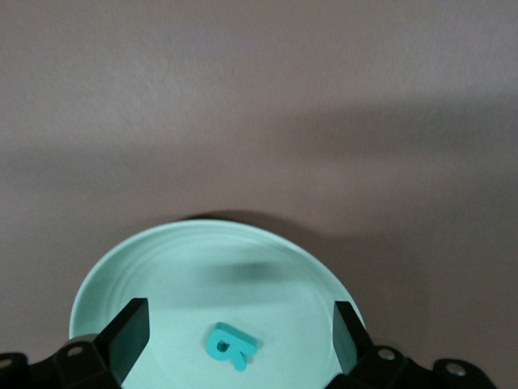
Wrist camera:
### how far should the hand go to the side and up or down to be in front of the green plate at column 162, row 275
5.9 centimeters to the left and 0.3 centimeters up

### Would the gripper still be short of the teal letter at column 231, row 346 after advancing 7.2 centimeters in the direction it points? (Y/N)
N

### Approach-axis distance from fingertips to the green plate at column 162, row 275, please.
~5.4 centimeters

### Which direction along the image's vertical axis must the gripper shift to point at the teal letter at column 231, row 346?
Down

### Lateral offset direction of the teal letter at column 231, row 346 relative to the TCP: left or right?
Left

